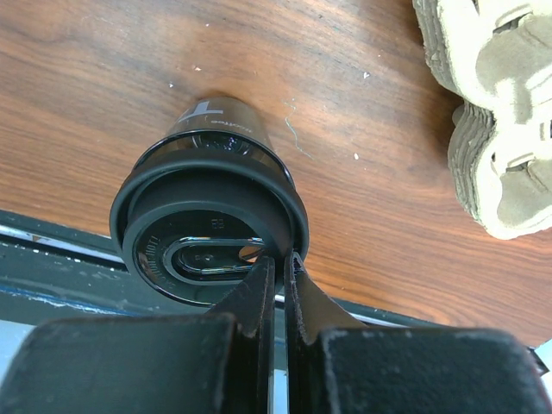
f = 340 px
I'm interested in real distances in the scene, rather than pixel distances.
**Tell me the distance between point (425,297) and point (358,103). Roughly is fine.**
27 centimetres

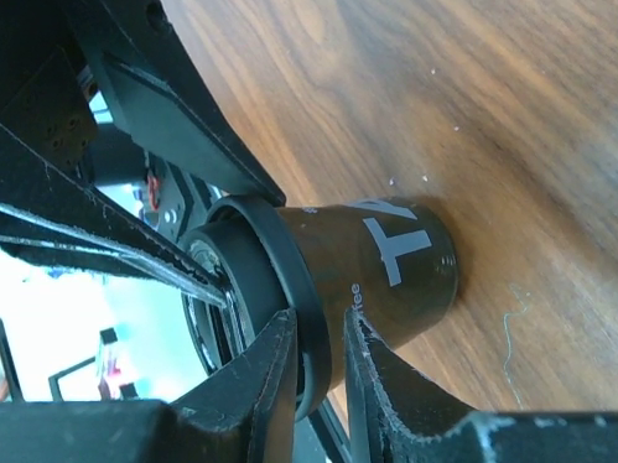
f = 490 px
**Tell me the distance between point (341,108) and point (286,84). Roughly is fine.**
5 centimetres

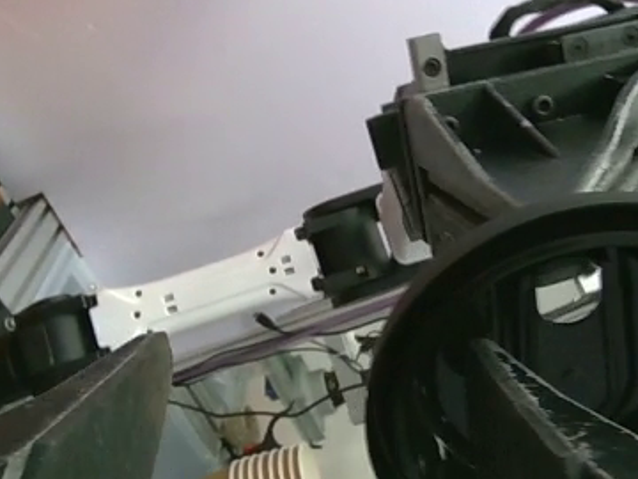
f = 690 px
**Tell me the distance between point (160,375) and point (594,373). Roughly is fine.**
9 centimetres

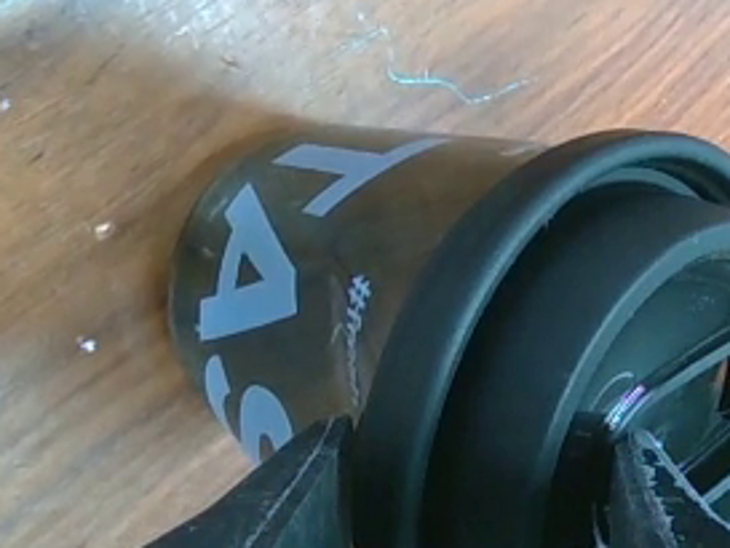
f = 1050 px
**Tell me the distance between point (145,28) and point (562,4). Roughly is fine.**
11 centimetres

